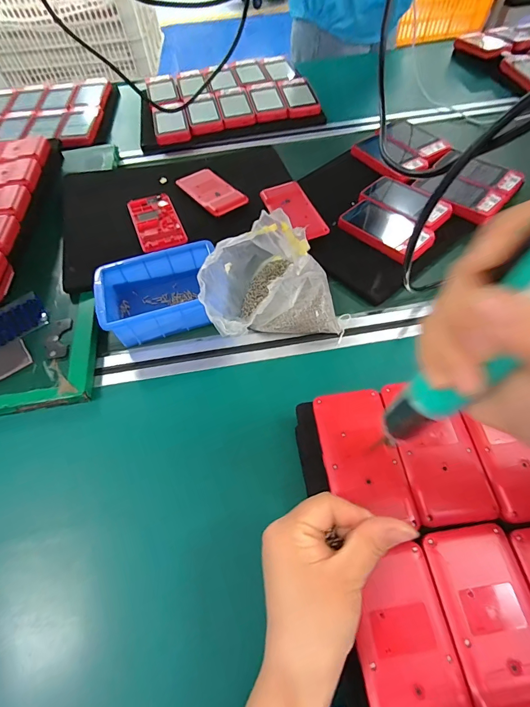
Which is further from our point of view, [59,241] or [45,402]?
[59,241]

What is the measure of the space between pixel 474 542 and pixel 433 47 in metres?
1.441

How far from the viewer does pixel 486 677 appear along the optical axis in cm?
22.4

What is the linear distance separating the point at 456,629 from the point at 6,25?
2.074 metres

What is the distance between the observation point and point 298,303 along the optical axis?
41.6 centimetres

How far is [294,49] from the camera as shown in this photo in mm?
1016

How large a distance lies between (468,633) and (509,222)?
0.260 meters

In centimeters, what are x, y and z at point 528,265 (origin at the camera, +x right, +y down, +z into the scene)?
(9.7, -3.3, 13.0)

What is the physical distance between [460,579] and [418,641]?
0.051 m

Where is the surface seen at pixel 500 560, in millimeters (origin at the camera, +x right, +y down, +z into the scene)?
(171, 150, 256)

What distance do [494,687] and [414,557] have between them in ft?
0.257

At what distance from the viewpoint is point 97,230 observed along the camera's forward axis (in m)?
0.509

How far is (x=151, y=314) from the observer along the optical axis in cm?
40.6

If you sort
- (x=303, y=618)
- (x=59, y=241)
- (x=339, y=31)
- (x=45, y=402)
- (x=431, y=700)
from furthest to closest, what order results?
(x=339, y=31) > (x=59, y=241) > (x=45, y=402) > (x=431, y=700) > (x=303, y=618)

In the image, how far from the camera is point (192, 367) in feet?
1.390

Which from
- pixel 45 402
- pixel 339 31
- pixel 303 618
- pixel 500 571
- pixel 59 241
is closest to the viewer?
pixel 303 618

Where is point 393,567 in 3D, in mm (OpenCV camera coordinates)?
(93, 154, 256)

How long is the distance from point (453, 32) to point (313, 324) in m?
2.006

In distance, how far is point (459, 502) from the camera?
0.274 m

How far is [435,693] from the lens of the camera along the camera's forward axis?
22.1cm

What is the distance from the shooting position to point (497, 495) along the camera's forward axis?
0.275 meters
